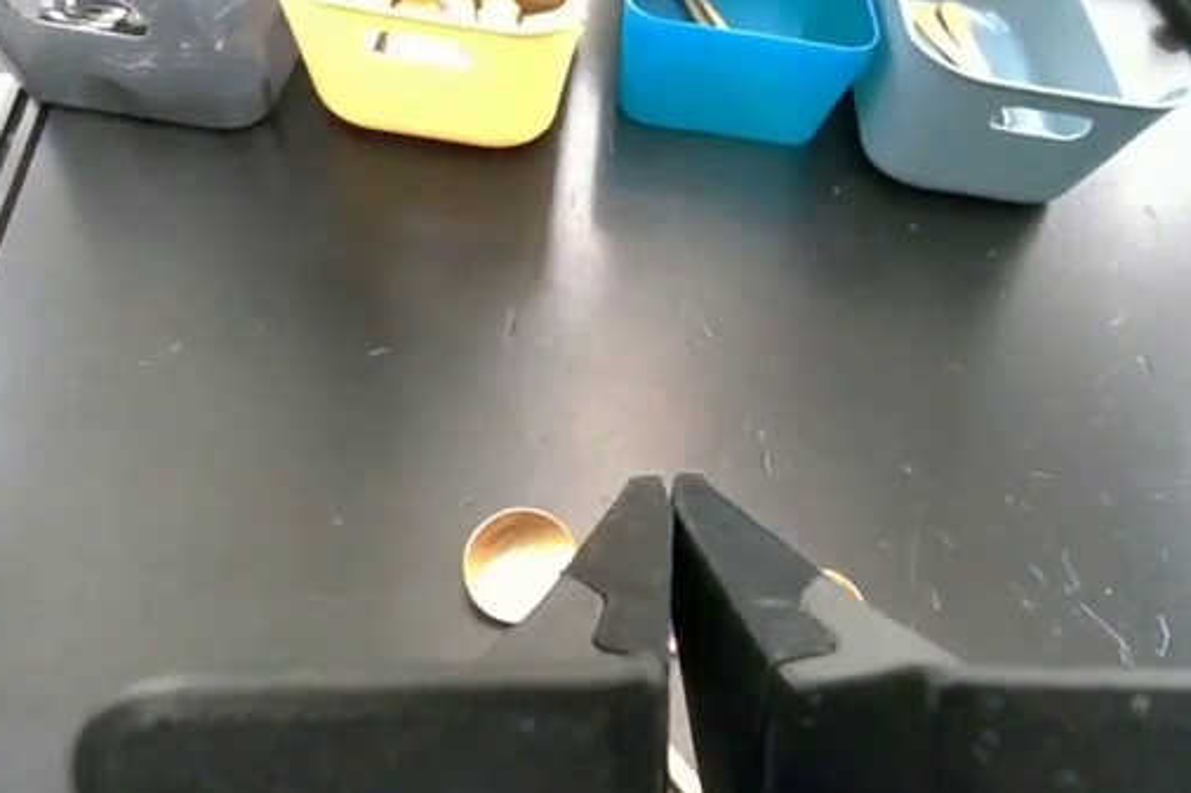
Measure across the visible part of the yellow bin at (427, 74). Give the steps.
Actual size ~ 12.2 cm
Edges: (307, 63), (568, 63)
Size in pixels = 568 - 307 = 261 px
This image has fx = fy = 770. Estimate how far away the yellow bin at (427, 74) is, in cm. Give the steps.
Depth = focal length * actual size / size in pixels = 770 * 12.2 / 261 = 36.0 cm
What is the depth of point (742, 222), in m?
0.388
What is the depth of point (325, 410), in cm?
30.6
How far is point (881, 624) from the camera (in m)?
0.066
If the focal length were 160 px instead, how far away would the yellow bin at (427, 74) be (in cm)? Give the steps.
Depth = focal length * actual size / size in pixels = 160 * 12.2 / 261 = 7.5 cm
